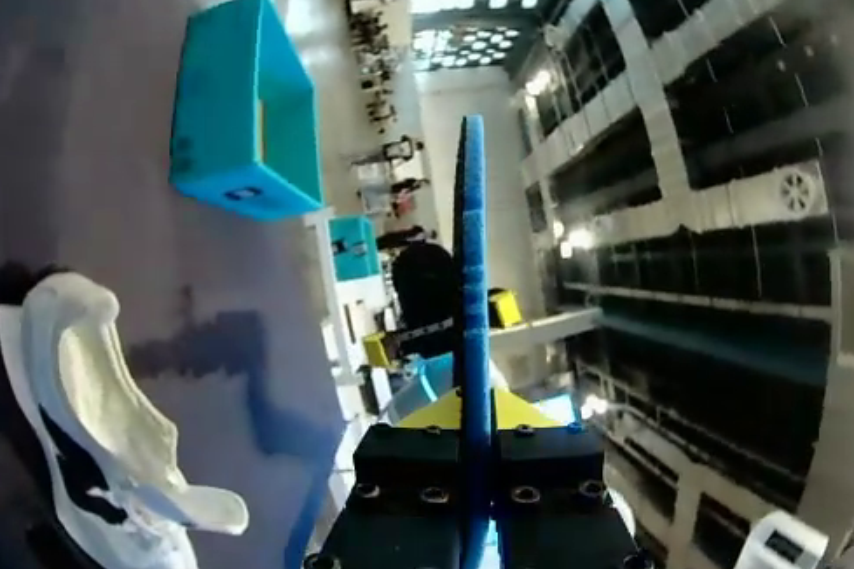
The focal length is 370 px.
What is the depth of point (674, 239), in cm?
512.2
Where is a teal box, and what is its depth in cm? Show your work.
Location: (350, 231)
Edges: (350, 217), (358, 278)
Span in pixels = √((358 - 350)² + (278 - 217)²) = 62 px
Real span ≈ 27.4 cm
Depth = focal length · real span / span in pixels = 370 · 27.4 / 62 = 163.5 cm
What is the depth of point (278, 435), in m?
0.541
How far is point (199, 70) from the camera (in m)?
0.361
